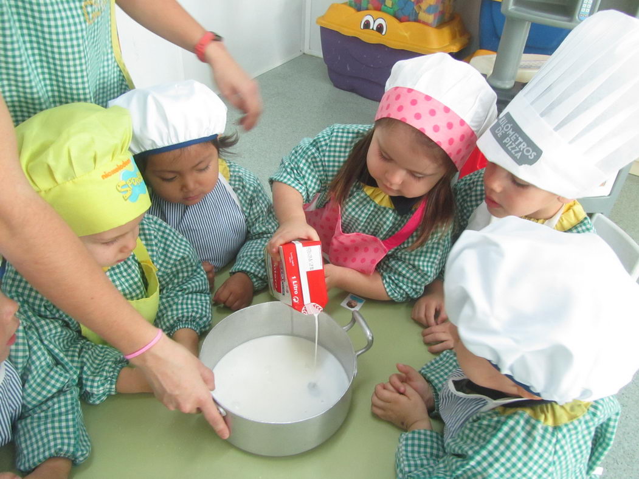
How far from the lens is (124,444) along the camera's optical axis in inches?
25.2

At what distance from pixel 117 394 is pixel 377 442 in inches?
14.5

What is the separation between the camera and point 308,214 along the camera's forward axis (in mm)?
986

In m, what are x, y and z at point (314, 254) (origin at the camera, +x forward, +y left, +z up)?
(0.65, 0.01, -0.02)

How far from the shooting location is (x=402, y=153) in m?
0.74

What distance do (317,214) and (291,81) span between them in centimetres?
154

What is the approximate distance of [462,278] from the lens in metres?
0.48

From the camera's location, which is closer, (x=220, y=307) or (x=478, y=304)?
(x=478, y=304)

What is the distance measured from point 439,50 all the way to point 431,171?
1.36 m

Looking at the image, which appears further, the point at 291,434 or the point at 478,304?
the point at 291,434

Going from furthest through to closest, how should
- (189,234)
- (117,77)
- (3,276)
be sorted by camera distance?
1. (189,234)
2. (117,77)
3. (3,276)

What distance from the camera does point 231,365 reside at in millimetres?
755

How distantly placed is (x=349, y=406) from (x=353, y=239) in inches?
11.7

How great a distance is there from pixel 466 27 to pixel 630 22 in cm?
170

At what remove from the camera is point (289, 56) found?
8.34 feet

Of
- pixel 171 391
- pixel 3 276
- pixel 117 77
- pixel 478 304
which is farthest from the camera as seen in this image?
pixel 117 77

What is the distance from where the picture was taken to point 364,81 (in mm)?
2182

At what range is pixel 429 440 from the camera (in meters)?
0.64

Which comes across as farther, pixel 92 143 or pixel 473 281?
pixel 92 143

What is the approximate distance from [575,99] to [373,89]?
1.62m

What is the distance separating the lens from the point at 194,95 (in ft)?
2.54

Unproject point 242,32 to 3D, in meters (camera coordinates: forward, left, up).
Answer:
(2.15, 0.34, 0.90)

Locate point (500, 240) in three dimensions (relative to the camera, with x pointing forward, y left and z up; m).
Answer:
(0.47, -0.17, 0.00)
